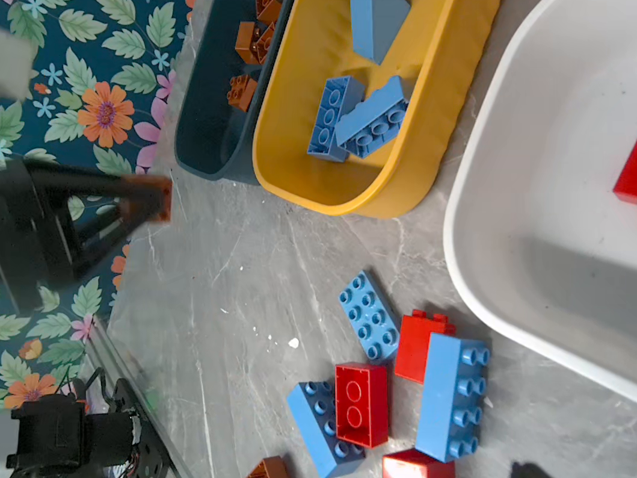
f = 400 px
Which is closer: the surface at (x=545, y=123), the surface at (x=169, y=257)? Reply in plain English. Measured from the camera, the closer of the surface at (x=545, y=123) and the surface at (x=169, y=257) is the surface at (x=545, y=123).
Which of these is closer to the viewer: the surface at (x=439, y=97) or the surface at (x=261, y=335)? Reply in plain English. For the surface at (x=439, y=97) versus the surface at (x=261, y=335), closer to the camera is the surface at (x=439, y=97).
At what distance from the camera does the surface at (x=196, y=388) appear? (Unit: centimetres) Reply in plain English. The surface at (x=196, y=388) is at a depth of 47 cm.
